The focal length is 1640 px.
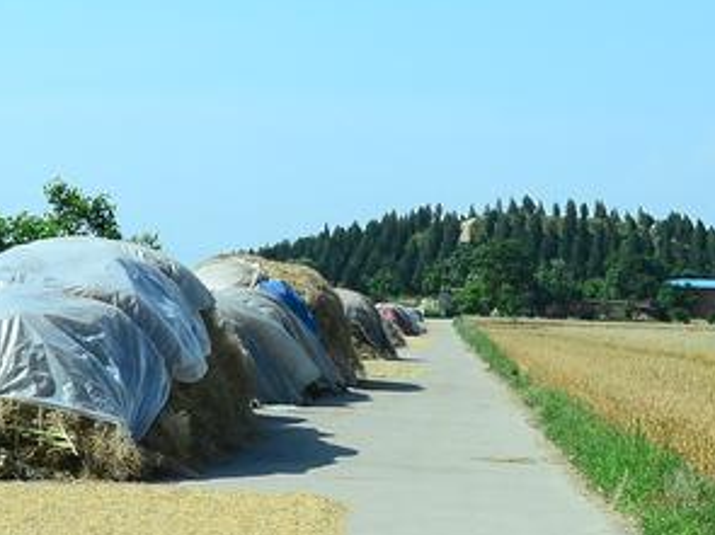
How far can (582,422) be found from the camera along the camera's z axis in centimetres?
2234

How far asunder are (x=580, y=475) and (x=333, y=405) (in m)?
11.5

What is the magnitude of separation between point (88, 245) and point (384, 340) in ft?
104

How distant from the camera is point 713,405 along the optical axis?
75.2 ft

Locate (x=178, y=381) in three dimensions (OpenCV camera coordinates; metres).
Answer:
(-2.02, 1.29, 18.73)

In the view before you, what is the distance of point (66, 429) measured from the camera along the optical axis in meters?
16.1

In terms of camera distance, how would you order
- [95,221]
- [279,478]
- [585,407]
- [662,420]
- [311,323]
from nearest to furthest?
[279,478] < [662,420] < [585,407] < [311,323] < [95,221]

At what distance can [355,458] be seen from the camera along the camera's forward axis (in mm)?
18900

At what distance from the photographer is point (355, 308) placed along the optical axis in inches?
2043

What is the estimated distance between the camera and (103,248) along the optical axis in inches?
839

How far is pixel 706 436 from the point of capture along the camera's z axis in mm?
17319

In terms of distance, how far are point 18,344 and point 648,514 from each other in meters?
6.79

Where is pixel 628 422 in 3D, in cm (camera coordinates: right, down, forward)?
(347, 198, 2086)

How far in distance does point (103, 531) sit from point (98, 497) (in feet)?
7.29

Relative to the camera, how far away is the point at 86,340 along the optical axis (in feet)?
56.3

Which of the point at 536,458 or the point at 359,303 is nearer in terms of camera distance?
the point at 536,458

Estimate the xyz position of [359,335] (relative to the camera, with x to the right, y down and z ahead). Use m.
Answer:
(0.08, 2.10, 51.00)

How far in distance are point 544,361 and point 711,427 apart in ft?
78.8

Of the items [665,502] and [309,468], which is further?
[309,468]

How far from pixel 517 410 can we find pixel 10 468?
1431 centimetres

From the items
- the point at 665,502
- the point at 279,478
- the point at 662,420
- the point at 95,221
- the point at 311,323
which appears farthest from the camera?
the point at 95,221

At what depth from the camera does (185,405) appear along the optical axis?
61.5ft

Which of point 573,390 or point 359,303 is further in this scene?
point 359,303
